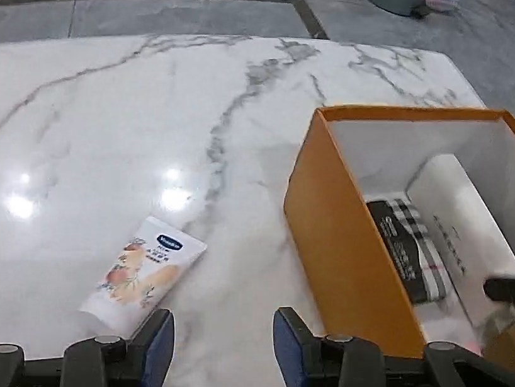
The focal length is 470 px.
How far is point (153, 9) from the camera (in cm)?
139.1
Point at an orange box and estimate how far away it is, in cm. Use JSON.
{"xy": [342, 241], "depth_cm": 31.5}
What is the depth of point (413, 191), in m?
0.437
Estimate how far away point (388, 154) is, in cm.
40.1
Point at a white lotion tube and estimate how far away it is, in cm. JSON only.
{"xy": [144, 273], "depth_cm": 34.5}
